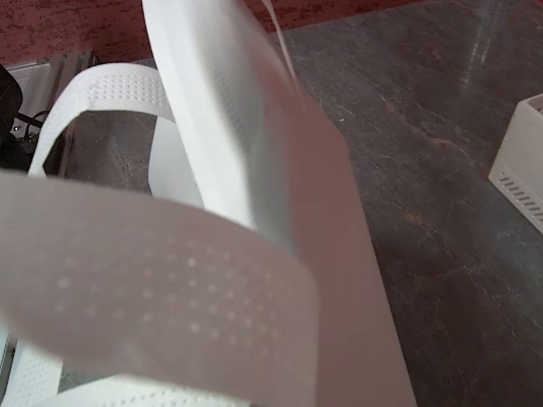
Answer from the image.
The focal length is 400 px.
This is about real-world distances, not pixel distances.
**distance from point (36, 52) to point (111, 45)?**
Just about 11.8 cm.

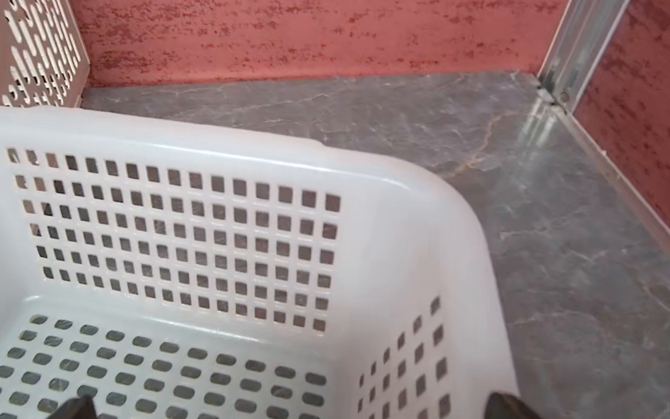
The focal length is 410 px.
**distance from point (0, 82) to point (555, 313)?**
Just about 36.9 cm.

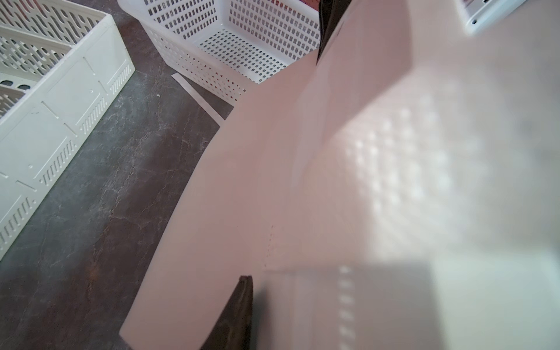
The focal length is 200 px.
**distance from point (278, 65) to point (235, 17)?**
Just about 14.8 cm.

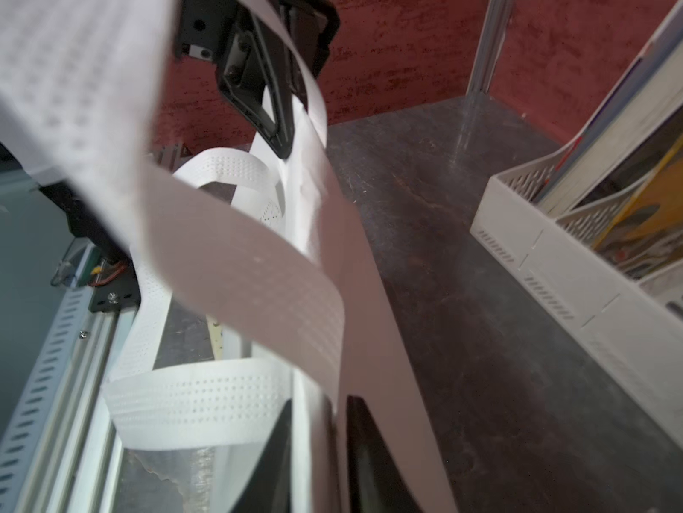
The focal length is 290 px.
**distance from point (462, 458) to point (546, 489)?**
Just about 6.3 cm.

